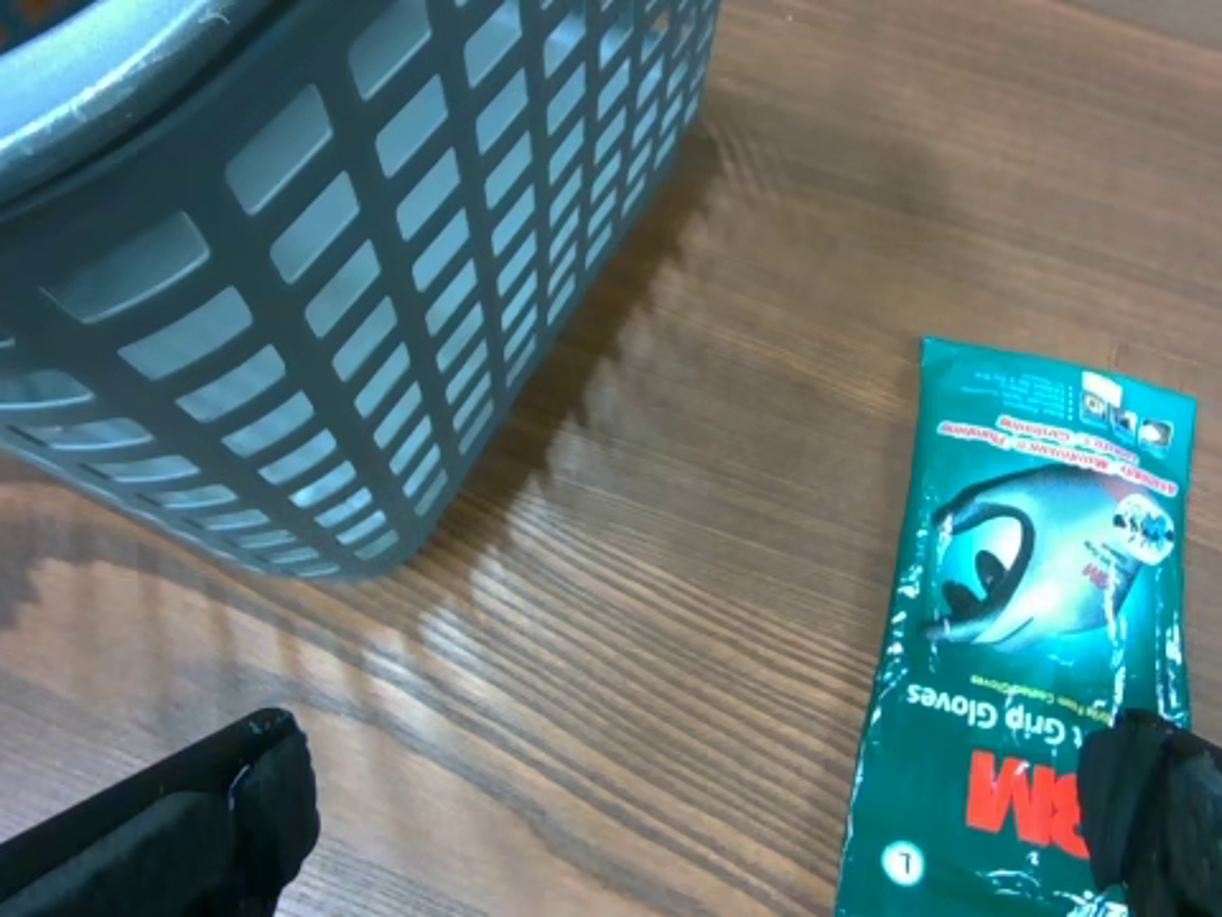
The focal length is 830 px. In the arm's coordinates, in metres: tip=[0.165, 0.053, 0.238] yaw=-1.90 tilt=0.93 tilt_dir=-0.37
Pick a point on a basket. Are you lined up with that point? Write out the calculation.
Basket: pixel (258, 230)
Where the gripper would land, going straight down: (666, 844)
Offset right in the picture ≈ -0.088 m
Offset up in the picture ≈ 0.101 m
Picture right, in the arm's axes = (cos(yaw), sin(yaw)) = (cos(-1.90), sin(-1.90)) = (-0.323, -0.946)
Picture up, in the arm's axes = (-sin(yaw), cos(yaw)) = (0.946, -0.323)
Move = offset right × picture right + offset up × picture up = -0.088 × (-0.323, -0.946) + 0.101 × (0.946, -0.323) = (0.124, 0.051) m
Target = tip + move = (0.165, 0.053) + (0.124, 0.051) = (0.289, 0.104) m
Distance to move = √(0.124² + 0.051²) = 0.134 m
Lined up (within 0.02 m)? 0.134 ≥ 0.02, so no
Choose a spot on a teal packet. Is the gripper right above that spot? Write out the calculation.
Teal packet: pixel (1032, 635)
Where the gripper would land, going straight down: (666, 844)
Offset right in the picture ≈ 0.154 m
Offset up in the picture ≈ 0.082 m
Picture right, in the arm's axes = (cos(yaw), sin(yaw)) = (cos(-1.90), sin(-1.90)) = (-0.323, -0.946)
Picture up, in the arm's axes = (-sin(yaw), cos(yaw)) = (0.946, -0.323)
Move = offset right × picture right + offset up × picture up = 0.154 × (-0.323, -0.946) + 0.082 × (0.946, -0.323) = (0.028, -0.172) m
Target = tip + move = (0.165, 0.053) + (0.028, -0.172) = (0.193, -0.119) m
Distance to move = √(0.028² + (-0.172)²) = 0.174 m
Lined up (within 0.02 m)? 0.174 ≥ 0.02, so no
